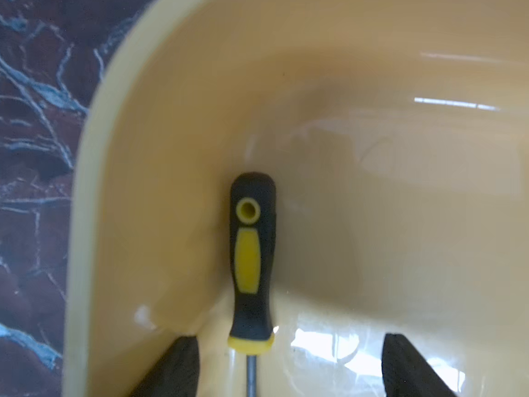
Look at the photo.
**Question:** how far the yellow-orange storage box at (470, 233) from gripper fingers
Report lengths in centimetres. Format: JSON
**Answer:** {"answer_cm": 7.2}

